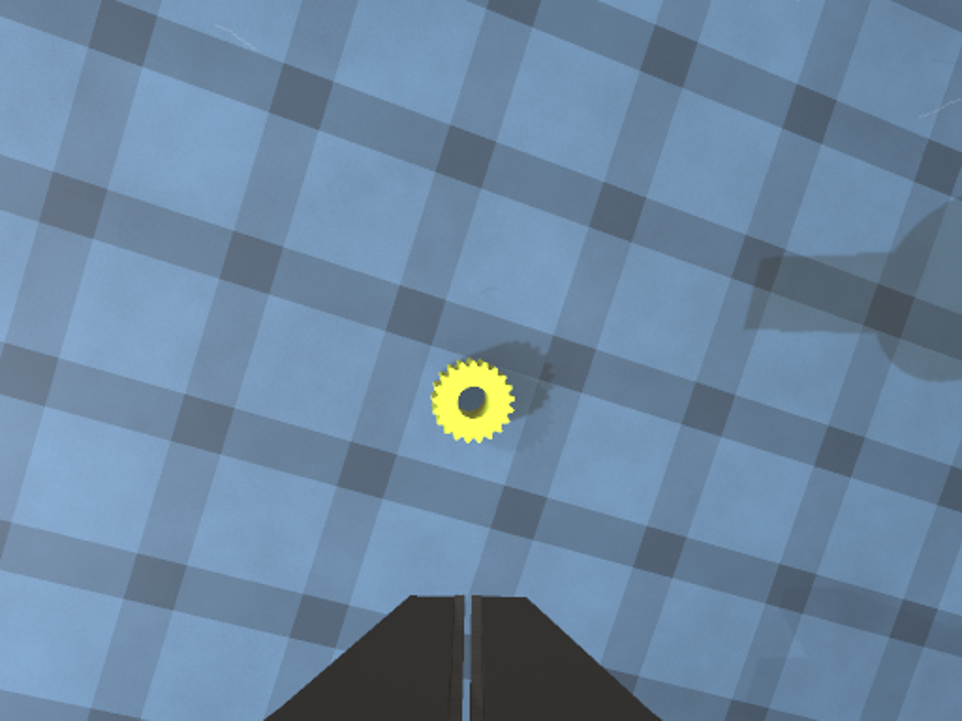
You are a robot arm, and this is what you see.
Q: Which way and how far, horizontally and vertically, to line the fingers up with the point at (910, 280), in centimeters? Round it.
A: 18 cm to the right; 4 cm up.
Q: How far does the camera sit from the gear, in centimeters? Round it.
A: About 20 cm.
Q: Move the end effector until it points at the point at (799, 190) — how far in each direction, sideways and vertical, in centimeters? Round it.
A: 13 cm to the right; 7 cm up.
